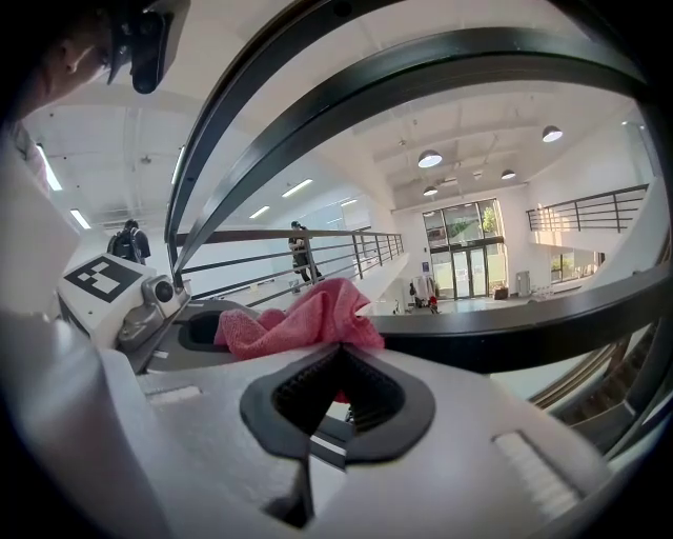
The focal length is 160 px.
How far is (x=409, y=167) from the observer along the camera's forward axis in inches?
188.54

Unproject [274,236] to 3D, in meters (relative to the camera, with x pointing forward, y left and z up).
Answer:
(1.325, 0.592, 0.267)

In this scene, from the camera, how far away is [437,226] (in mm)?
6281

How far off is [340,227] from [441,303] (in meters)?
5.513

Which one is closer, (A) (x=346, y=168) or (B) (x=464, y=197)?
(A) (x=346, y=168)

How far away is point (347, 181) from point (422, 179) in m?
4.495

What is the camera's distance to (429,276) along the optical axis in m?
6.592

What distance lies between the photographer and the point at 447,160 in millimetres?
4273

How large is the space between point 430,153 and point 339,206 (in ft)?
10.450

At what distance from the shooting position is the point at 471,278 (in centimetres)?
595.0

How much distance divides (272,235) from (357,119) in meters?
1.354

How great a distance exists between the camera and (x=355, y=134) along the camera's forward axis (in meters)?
3.186

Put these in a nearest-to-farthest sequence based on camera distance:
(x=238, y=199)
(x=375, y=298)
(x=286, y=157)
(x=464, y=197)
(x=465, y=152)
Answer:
1. (x=286, y=157)
2. (x=238, y=199)
3. (x=375, y=298)
4. (x=465, y=152)
5. (x=464, y=197)

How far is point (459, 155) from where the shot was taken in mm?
3936

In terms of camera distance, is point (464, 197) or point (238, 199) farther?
point (464, 197)

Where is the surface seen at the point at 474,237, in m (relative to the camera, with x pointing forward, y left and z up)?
(5.652, -5.714, 1.263)

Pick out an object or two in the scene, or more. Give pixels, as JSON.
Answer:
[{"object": "cloth", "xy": [299, 318]}, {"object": "person", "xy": [299, 252]}]

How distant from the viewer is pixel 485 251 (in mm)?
5510
